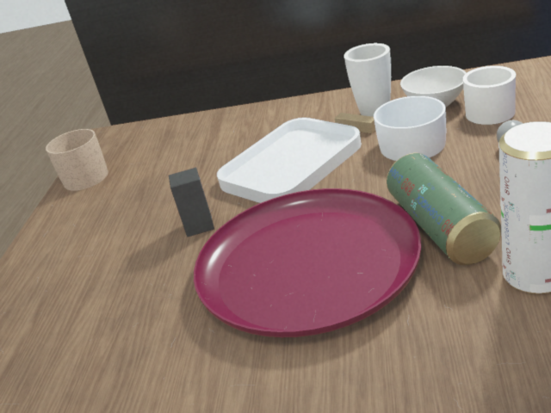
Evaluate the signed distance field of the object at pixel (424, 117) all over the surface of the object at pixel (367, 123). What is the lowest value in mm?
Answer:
23
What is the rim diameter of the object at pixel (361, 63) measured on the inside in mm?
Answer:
47
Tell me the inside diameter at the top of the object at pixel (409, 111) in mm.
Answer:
77
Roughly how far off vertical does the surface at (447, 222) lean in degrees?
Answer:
45
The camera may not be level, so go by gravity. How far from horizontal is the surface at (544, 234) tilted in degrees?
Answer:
90
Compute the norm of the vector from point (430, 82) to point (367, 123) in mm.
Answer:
121
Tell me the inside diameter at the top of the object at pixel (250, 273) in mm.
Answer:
211
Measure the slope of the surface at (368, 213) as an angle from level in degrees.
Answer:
23
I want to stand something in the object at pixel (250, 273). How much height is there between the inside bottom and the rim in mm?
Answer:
17
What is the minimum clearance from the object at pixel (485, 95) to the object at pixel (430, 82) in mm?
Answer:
5
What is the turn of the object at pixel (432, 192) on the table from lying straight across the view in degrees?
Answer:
74
